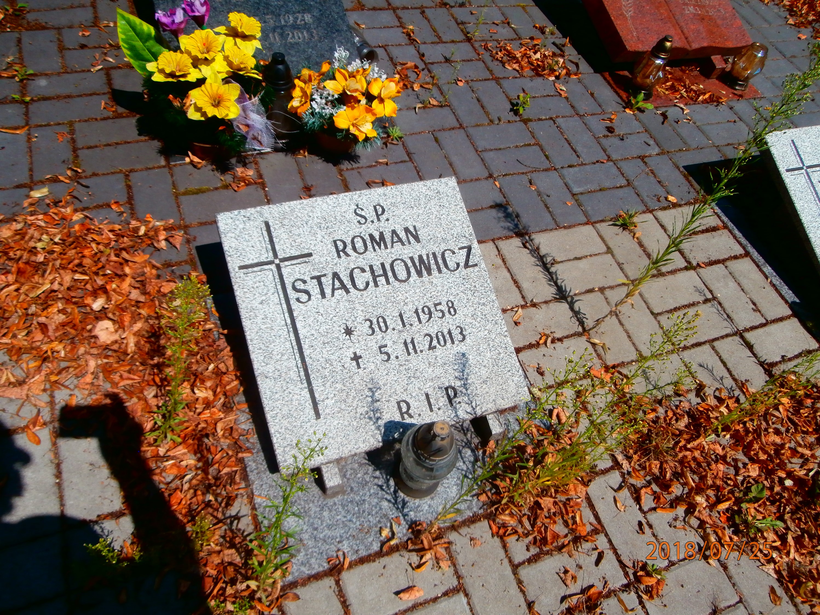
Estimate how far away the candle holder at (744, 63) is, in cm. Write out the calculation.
Edges: (764, 44), (730, 86)
True size ≈ 19.0 cm
Size in the image = √((764 − 730)² + (86 − 44)²) = 54 px
Focal length ≈ 590 px
Distance = focal length × true size ÷ size in the image = 590 × 19.0 ÷ 54 = 207.6 cm
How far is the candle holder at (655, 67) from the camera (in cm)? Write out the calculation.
Edges: (671, 35), (637, 90)
True size ≈ 20.7 cm
Size in the image = √((671 − 637)² + (90 − 35)²) = 65 px
Distance = focal length × true size ÷ size in the image = 590 × 20.7 ÷ 65 = 187.9 cm
